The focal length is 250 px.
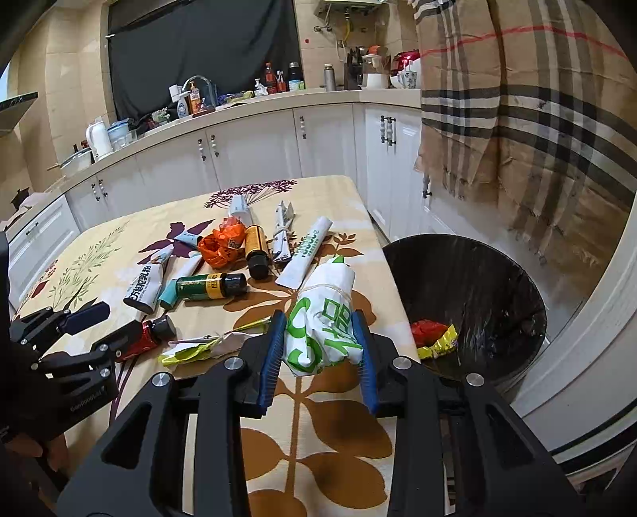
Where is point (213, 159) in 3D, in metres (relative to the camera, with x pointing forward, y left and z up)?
(1.085, 0.534, 0.490)

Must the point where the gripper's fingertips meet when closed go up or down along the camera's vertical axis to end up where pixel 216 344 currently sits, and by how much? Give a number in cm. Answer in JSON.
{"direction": "down", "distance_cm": 2.7}

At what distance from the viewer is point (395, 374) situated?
0.241 ft

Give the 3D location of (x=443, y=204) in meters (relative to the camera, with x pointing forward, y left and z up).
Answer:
(0.652, -0.365, 0.154)

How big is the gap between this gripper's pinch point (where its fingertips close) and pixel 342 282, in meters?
0.025

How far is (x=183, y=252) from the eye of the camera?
288 millimetres

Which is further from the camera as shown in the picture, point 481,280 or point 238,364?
point 481,280

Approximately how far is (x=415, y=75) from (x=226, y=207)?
3.171 ft

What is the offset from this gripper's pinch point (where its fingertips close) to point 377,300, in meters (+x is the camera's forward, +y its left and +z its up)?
(0.066, -0.046, 0.000)

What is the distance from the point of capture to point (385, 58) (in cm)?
105.7

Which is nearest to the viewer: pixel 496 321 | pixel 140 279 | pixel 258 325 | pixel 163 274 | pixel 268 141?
pixel 258 325

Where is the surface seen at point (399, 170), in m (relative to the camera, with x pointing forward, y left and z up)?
(0.882, -0.310, 0.335)

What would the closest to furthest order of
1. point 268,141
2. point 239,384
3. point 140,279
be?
point 239,384 < point 140,279 < point 268,141

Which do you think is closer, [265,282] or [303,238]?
[265,282]

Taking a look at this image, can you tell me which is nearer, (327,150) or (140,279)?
(140,279)

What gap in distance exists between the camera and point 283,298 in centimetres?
20.9

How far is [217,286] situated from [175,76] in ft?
6.233

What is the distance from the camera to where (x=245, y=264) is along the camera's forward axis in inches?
10.05

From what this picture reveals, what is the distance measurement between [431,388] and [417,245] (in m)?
0.355

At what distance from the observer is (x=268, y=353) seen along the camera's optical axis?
8.5 centimetres

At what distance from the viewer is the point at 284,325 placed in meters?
0.108

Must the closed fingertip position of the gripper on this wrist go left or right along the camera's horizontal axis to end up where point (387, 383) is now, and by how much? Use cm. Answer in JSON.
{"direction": "right", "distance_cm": 2.1}

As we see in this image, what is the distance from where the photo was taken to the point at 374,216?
1323mm

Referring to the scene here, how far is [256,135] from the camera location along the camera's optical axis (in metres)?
1.061

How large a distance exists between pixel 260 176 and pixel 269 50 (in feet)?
3.318

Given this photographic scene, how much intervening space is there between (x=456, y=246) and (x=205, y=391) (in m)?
0.418

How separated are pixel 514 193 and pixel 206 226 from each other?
0.507m
